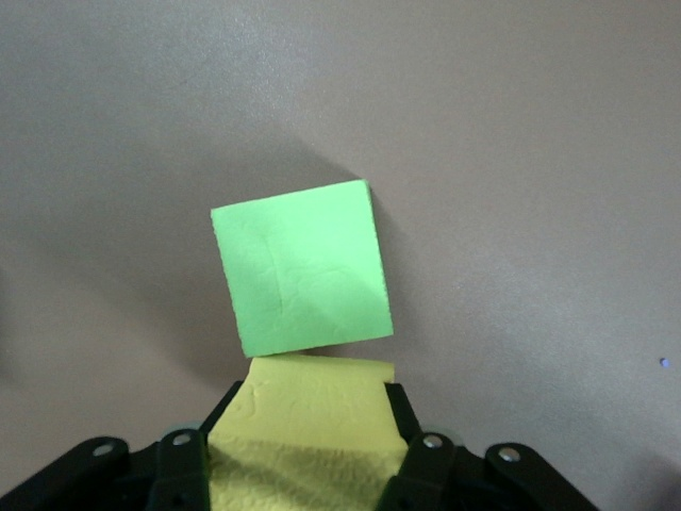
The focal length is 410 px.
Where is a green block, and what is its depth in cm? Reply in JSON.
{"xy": [300, 279], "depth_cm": 15.6}
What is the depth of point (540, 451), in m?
0.228
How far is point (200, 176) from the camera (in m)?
0.210
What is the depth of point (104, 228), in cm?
21.6
